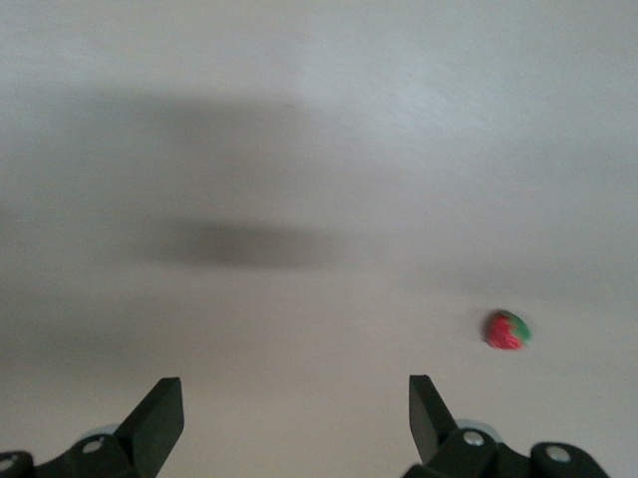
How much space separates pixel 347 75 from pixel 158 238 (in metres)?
0.198

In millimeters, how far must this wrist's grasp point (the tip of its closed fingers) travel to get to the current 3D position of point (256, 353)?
202

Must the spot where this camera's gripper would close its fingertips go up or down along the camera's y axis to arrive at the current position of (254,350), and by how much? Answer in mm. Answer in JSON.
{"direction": "down", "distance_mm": 41}

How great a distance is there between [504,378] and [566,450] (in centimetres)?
31.4

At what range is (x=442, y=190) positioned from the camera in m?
0.309

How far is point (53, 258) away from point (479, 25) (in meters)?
0.380

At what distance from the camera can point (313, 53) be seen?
0.274 metres

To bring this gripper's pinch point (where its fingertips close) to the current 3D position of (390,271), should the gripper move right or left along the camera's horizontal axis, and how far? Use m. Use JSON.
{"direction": "right", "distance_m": 0.070}

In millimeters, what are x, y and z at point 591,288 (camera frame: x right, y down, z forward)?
(241, 43, 341)

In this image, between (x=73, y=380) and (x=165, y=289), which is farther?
(x=73, y=380)

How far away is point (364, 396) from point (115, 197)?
28.6 cm

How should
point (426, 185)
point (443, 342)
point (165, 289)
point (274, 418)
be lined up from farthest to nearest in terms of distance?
1. point (274, 418)
2. point (443, 342)
3. point (165, 289)
4. point (426, 185)

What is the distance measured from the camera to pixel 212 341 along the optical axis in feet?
1.148

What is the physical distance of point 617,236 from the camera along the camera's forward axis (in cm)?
32.5

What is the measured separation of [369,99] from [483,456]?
0.247 meters

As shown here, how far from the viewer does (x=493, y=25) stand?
27.0 cm

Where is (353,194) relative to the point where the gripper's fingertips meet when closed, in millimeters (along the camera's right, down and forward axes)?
(36, -96, 145)

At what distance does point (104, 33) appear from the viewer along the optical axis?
0.266 metres

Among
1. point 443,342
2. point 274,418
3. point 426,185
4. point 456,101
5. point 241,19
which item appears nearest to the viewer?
point 241,19

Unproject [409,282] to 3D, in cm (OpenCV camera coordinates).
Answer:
(7.6, 3.6, 33.5)

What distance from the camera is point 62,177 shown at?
29.9 cm

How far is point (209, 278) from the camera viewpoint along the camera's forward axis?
1.081 ft

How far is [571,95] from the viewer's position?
0.286 metres

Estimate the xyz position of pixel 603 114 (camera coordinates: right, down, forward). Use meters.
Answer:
(0.215, -0.097, 0.291)

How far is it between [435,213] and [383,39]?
0.137 metres

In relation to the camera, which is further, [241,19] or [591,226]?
[591,226]

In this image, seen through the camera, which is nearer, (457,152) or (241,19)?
(241,19)
